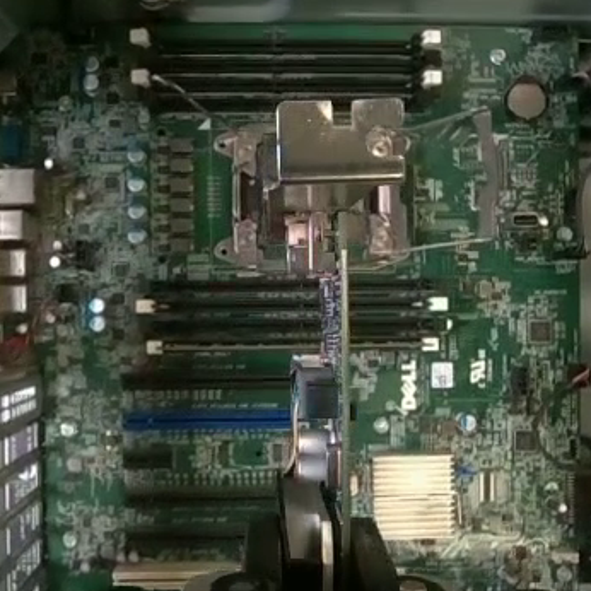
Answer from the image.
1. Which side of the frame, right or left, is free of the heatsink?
left
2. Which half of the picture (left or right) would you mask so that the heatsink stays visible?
left
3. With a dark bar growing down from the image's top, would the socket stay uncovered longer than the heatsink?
no
